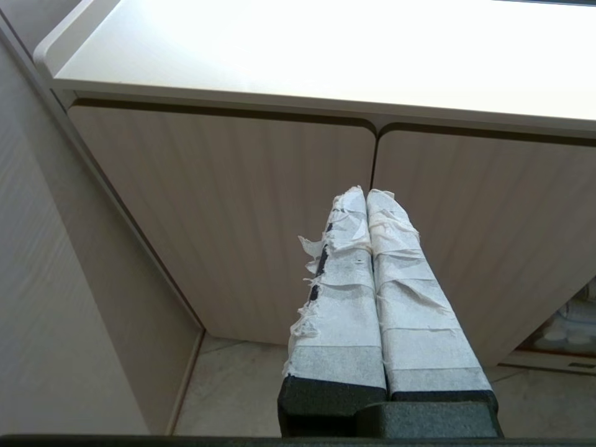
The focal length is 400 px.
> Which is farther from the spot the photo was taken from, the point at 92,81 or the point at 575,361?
the point at 575,361
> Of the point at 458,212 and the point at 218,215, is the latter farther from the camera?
yes
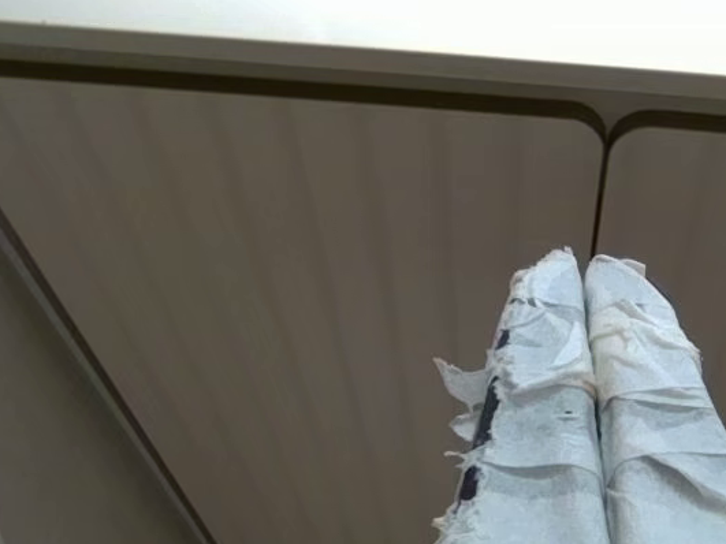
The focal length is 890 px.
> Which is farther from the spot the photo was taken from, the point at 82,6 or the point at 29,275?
the point at 29,275
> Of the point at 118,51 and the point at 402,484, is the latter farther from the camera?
yes
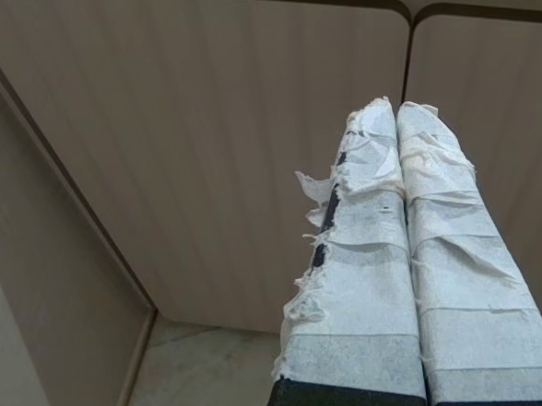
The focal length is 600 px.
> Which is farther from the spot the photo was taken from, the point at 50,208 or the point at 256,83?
the point at 50,208
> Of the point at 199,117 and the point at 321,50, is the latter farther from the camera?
no
